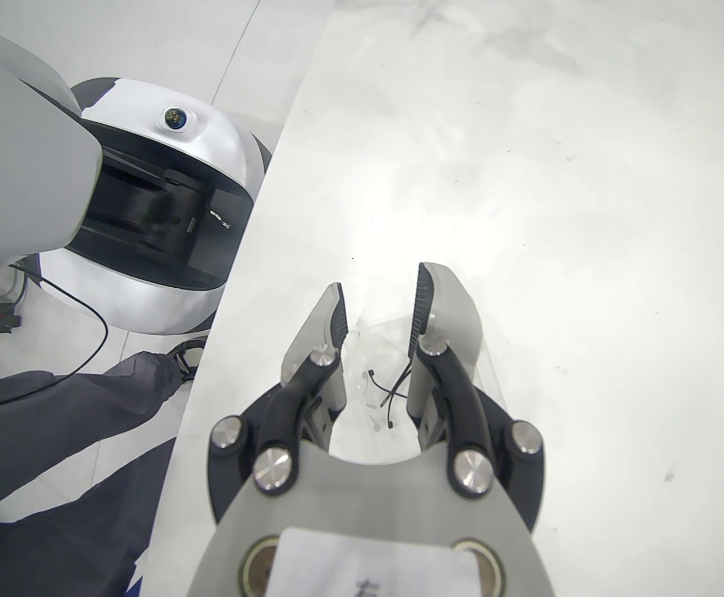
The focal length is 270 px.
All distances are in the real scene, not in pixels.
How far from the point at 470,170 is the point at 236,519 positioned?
0.807 feet

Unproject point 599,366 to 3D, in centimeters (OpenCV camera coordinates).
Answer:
(17.6, 6.4, 20.6)

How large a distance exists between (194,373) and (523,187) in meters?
1.029

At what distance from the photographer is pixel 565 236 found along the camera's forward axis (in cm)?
21.3

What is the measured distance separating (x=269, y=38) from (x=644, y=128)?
1.240 metres

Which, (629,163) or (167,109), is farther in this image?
(167,109)

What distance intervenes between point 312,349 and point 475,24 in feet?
0.986

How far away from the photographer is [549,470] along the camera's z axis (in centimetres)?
20.4

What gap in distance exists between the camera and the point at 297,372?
84 millimetres

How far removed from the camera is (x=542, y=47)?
0.218 metres

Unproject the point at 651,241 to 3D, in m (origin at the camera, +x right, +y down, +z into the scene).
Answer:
(0.220, -0.034, 0.206)

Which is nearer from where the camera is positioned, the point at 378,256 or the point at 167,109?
the point at 378,256

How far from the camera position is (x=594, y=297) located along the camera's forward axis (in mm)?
209

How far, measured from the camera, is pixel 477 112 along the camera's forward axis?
0.728 ft

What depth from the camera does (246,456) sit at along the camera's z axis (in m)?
0.066

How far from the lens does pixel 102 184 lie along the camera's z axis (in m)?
0.546

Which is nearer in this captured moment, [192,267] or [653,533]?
[653,533]
